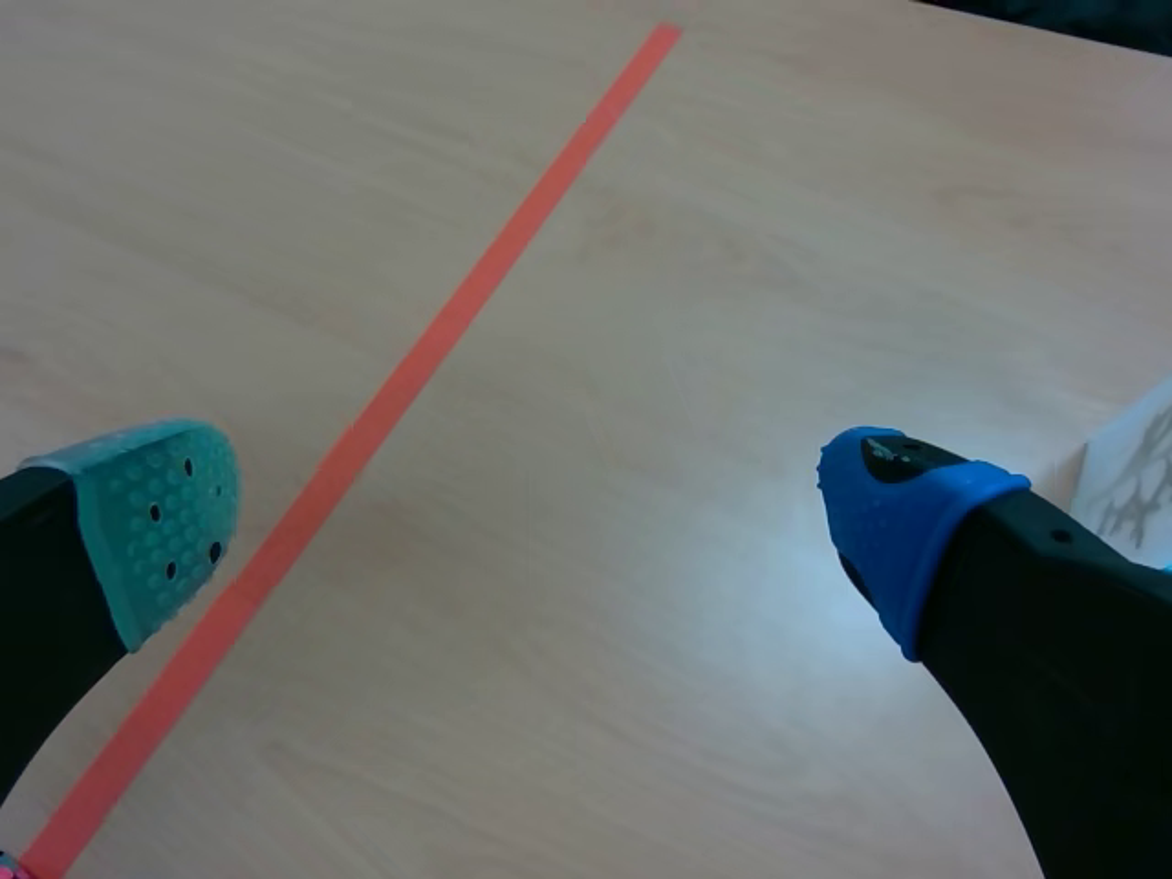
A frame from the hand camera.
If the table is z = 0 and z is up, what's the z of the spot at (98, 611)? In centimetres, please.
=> Its height is 23.7 cm.
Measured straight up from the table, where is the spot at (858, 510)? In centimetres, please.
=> Its height is 22.6 cm.
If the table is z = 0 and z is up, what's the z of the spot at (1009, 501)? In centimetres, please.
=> Its height is 24.6 cm.
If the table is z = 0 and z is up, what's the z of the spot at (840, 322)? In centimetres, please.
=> It's 0.0 cm up.
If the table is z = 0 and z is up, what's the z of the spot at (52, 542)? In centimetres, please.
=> Its height is 24.8 cm.
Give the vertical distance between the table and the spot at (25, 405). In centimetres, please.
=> It's 0.0 cm up.
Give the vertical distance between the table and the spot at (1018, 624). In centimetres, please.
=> Its height is 24.5 cm.
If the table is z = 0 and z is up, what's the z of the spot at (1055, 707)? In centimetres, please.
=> It's 24.6 cm up.
